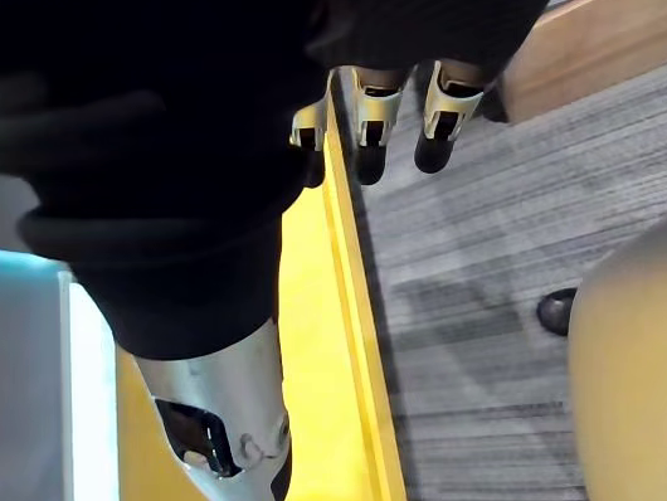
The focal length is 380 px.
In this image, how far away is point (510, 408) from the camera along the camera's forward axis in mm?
552

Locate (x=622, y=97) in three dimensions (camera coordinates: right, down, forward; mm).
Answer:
(396, -210, 555)

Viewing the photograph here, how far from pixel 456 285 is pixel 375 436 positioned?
11.33 inches

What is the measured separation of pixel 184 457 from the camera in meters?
0.072

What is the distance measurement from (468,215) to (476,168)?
0.078 meters

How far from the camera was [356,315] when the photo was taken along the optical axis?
45.5cm

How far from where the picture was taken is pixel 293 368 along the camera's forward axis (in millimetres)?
473

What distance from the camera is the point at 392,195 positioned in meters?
0.687

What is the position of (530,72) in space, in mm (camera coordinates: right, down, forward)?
(245, -222, 502)

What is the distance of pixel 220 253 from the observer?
51mm

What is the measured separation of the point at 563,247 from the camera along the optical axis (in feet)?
1.826

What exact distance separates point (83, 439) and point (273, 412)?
38.13 inches

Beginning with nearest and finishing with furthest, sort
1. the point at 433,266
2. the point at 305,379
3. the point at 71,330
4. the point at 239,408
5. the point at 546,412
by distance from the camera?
the point at 239,408 < the point at 305,379 < the point at 546,412 < the point at 433,266 < the point at 71,330

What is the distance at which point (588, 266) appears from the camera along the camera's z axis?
0.540 metres

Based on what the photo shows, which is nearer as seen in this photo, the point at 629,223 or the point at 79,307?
the point at 629,223

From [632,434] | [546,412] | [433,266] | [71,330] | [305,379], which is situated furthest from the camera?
[71,330]

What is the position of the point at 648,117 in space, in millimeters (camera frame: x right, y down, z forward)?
(418, -176, 536)

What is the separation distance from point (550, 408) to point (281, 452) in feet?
1.887

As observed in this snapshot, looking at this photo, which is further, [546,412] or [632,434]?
[546,412]

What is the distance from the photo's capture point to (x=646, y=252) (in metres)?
0.110

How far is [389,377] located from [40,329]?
2.556 ft

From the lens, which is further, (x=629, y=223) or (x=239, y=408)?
(x=629, y=223)

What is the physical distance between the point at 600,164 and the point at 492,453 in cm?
43.3
